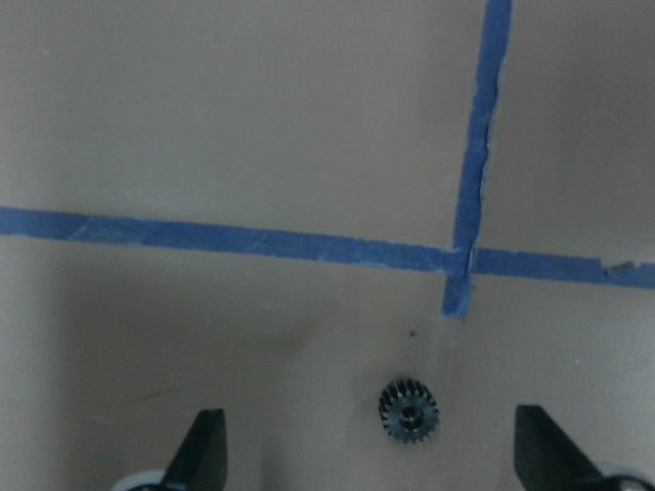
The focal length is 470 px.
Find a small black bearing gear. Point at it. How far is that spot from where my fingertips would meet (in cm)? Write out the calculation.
Where the fingertips would meet: at (367, 417), depth ≈ 16.0 cm
Small black bearing gear: at (407, 406), depth ≈ 18.0 cm
Ahead = object depth − fingertip depth = 18.0 − 16.0 = 2.0 cm
Right of the fingertips ≈ 1.7 cm
Down from the fingertips ≈ 0.3 cm
Distance = √(ahead² + right² + down²) = √(2.0² + 1.7² + 0.3²) = 2.6 cm
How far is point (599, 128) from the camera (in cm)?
17.5
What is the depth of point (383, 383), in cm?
18.5
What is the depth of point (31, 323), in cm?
17.5
